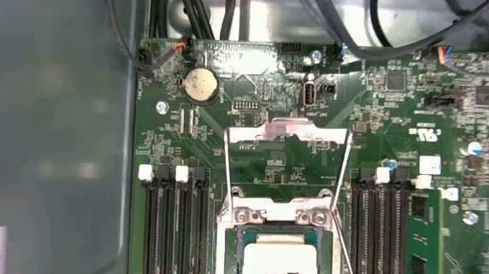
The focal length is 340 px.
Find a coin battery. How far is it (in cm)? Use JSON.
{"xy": [198, 84], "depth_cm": 20.5}
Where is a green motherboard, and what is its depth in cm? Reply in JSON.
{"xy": [394, 116], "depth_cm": 21.4}
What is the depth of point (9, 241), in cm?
10.5
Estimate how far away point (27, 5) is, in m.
0.107
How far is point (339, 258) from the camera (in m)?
0.206
